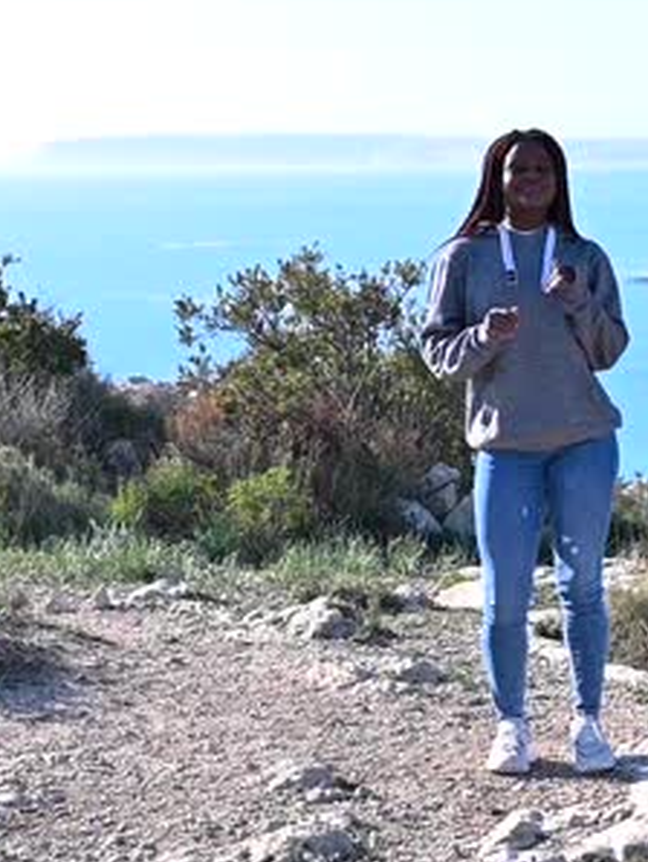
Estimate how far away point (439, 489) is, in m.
11.172
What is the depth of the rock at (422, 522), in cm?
1074.2
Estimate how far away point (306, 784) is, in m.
5.219
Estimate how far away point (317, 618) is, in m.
7.410
